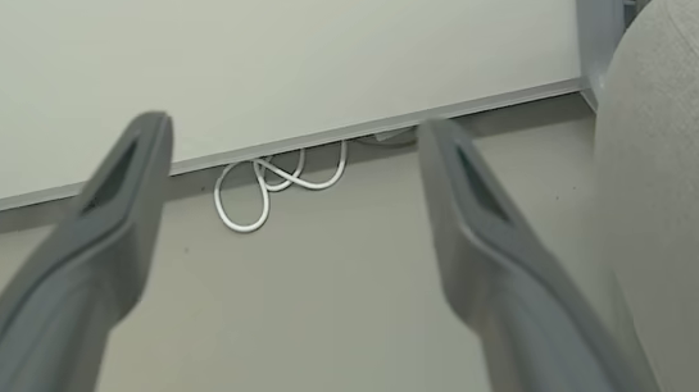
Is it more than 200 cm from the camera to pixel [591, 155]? nope
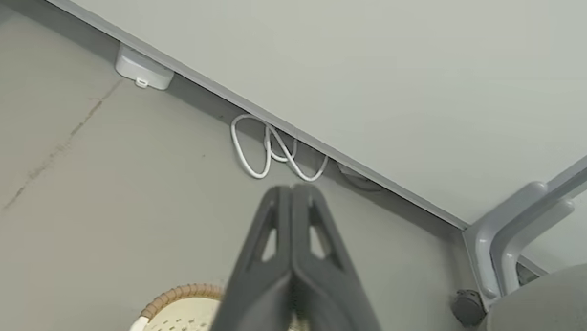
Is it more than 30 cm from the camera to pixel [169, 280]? yep
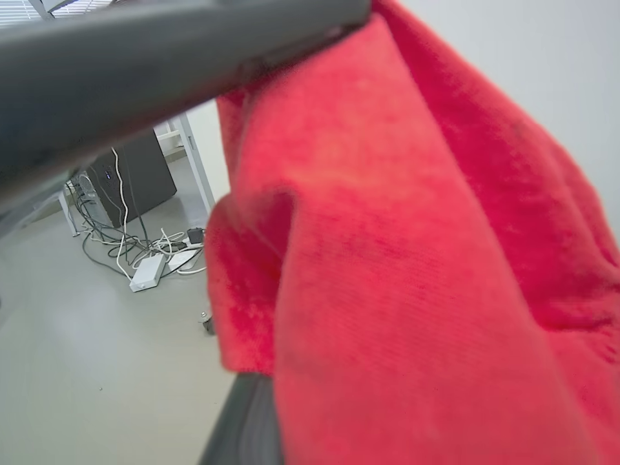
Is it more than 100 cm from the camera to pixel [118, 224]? yep
